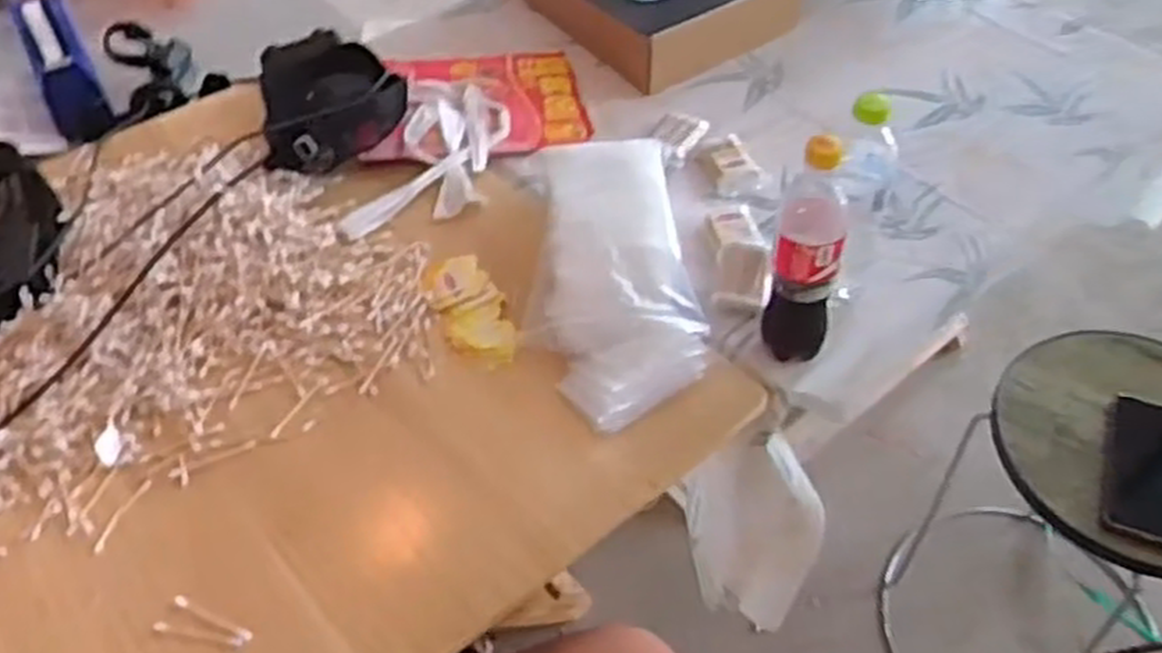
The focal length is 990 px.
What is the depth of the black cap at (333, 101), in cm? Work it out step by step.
Edge pixels: (262, 101), (408, 101)
Actual span ≈ 16.9 cm
Apparent span = 408 - 262 = 146 px
Depth = focal length * actual span / apparent span = 990 * 16.9 / 146 = 114.6 cm
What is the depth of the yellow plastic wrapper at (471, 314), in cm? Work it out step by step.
Edge pixels: (449, 258), (498, 361)
Actual span ≈ 11.5 cm
Apparent span = sqrt((498 - 449)^2 + (361 - 258)^2) = 114 px
Depth = focal length * actual span / apparent span = 990 * 11.5 / 114 = 99.9 cm
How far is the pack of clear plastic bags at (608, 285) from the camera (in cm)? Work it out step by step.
Edge pixels: (556, 147), (630, 424)
Actual span ≈ 29.1 cm
Apparent span = sqrt((630 - 556)^2 + (424 - 147)^2) = 287 px
Depth = focal length * actual span / apparent span = 990 * 29.1 / 287 = 100.4 cm
